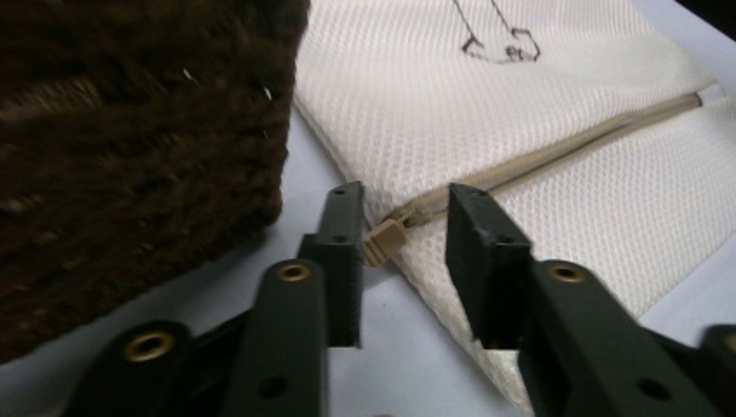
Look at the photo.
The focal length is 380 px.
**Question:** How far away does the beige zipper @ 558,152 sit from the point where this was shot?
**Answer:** 171 mm

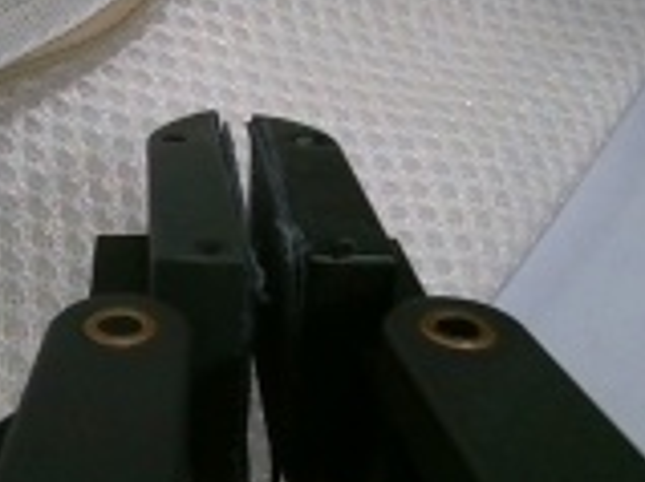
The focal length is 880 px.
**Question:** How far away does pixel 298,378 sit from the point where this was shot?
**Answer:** 79 mm

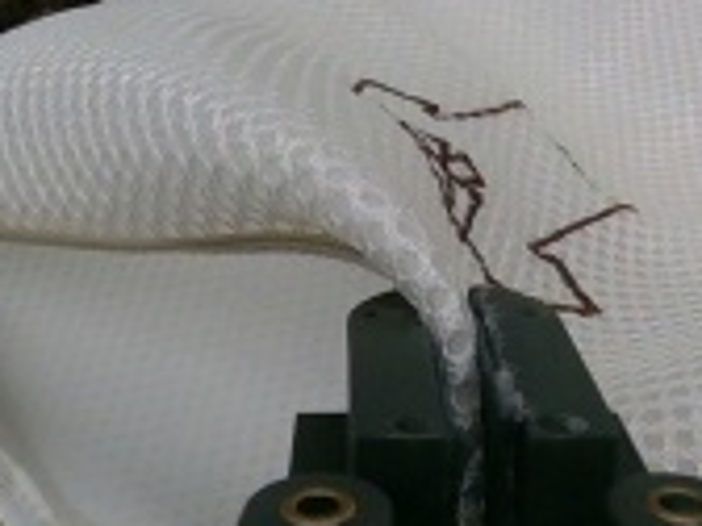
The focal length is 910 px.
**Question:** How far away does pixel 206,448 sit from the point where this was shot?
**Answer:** 163 mm

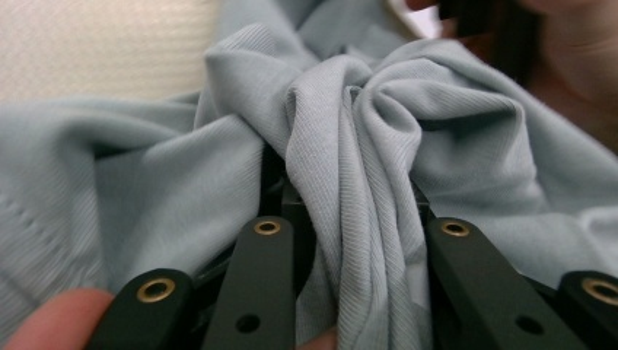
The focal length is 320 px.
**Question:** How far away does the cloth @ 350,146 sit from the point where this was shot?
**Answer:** 82 mm

